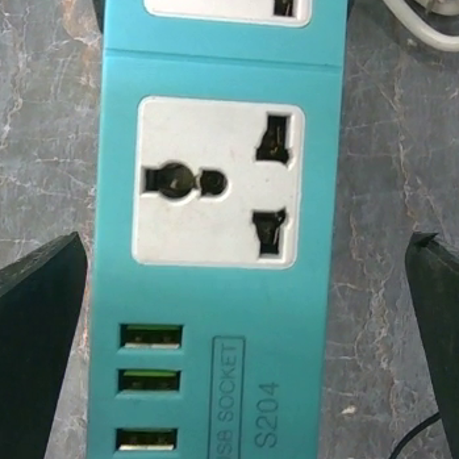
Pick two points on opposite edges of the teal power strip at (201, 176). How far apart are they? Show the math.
Physical span ≈ 4.8 cm
Edges: (98, 171), (334, 183)
Span in pixels = √((334 - 98)² + (183 - 171)²) = 236 px
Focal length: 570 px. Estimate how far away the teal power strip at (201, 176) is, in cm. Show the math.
Depth = focal length × physical span / span in pixels = 570 × 4.8 / 236 = 11.6 cm
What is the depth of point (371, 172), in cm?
25.8
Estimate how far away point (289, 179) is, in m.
0.12
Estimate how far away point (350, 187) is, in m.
0.26
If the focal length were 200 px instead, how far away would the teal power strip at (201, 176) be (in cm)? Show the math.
Depth = focal length × physical span / span in pixels = 200 × 4.8 / 236 = 4.1 cm
